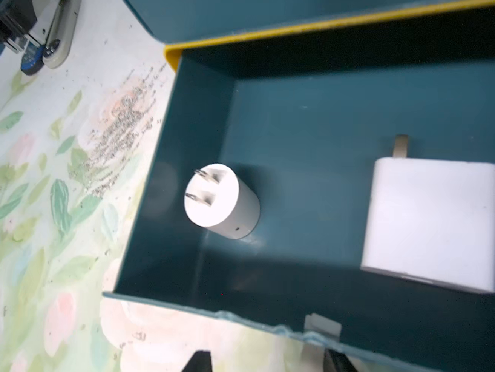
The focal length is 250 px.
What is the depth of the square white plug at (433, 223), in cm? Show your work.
Real size ≈ 4.6 cm
Edges: (427, 282), (441, 160)
Apparent size = sqrt((441 - 427)^2 + (282 - 160)^2) = 123 px
Depth = focal length * real size / apparent size = 250 * 4.6 / 123 = 9.3 cm
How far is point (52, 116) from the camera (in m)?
0.300
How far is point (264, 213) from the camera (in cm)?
15.9
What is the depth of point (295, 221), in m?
0.151
